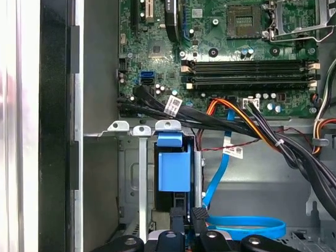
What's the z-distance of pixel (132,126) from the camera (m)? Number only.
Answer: 0.322
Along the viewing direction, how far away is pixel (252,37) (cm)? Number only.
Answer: 29.9
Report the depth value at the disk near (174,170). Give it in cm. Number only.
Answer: 16.4
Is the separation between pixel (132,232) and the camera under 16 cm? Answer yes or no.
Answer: no
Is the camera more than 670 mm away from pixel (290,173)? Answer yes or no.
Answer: no
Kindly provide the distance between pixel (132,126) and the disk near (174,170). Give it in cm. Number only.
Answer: 16.9
